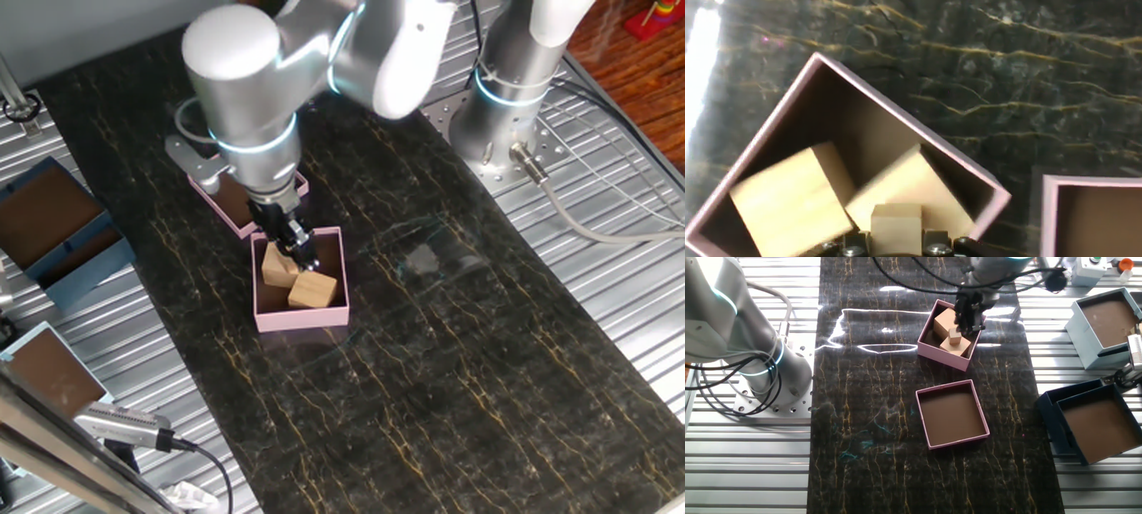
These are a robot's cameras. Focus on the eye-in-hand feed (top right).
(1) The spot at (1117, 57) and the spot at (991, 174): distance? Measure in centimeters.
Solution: Approx. 12.8 centimeters.
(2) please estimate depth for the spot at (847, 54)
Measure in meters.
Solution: Approx. 0.337 meters.
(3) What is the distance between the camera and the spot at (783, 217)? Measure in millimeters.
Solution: Approx. 284 millimeters.
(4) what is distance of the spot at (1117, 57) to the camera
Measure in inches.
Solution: Approx. 13.1 inches.
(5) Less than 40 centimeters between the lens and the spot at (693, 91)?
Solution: Yes.
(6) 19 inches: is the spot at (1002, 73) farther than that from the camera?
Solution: No.
